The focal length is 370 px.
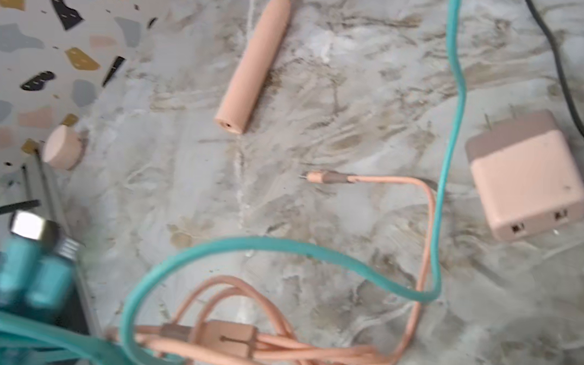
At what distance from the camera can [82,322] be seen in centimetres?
34.8

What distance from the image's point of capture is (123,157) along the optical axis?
45.2cm

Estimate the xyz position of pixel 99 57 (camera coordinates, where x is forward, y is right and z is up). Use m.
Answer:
(0.636, -0.282, 0.175)

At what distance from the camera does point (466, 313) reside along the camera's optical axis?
0.157 meters

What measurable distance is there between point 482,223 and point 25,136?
2.212ft

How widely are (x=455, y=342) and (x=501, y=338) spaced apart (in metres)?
0.021

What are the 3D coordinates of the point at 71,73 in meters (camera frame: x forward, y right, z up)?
(0.630, -0.318, 0.150)

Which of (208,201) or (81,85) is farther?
(81,85)

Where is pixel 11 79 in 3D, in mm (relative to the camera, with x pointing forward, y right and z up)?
(601, -378, 131)

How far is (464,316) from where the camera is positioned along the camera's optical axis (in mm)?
157

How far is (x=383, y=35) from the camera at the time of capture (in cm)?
27.5

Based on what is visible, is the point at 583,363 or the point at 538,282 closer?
the point at 583,363

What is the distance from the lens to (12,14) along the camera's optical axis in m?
0.575

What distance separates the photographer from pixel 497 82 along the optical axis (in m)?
0.199

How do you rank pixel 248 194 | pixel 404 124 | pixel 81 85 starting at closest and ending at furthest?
pixel 404 124 < pixel 248 194 < pixel 81 85

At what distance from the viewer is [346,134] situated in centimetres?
25.5

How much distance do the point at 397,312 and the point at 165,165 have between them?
0.923 feet

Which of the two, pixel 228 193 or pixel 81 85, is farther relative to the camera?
pixel 81 85

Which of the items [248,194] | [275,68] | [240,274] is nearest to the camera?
[240,274]

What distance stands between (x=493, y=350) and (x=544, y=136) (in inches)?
3.57

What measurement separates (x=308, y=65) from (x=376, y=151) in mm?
116

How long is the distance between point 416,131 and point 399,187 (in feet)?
0.118

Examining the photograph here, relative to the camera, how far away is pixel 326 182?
9.74 inches
